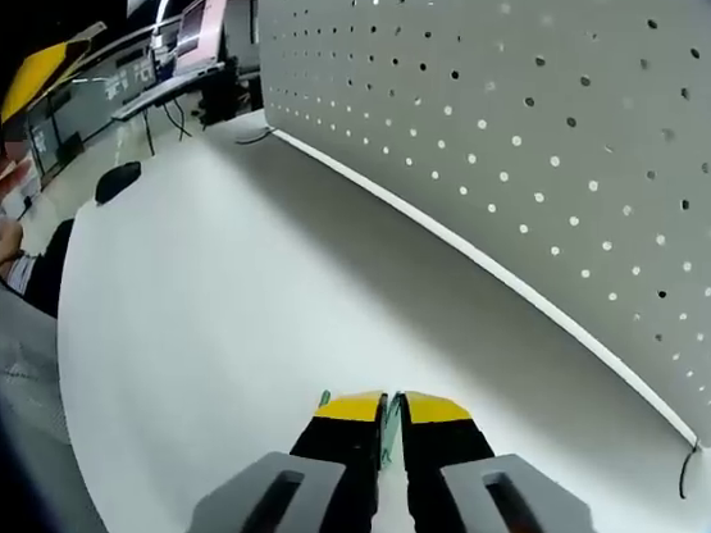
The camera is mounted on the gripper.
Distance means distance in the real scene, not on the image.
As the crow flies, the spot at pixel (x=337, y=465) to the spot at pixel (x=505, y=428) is eleven centimetres.
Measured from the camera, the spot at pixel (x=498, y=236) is seventeen centimetres away.
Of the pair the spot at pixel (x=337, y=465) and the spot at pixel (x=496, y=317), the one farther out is the spot at pixel (x=496, y=317).
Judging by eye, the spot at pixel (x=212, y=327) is sixteen centimetres from the camera.
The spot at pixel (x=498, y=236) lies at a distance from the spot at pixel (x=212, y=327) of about twenty-one centimetres.
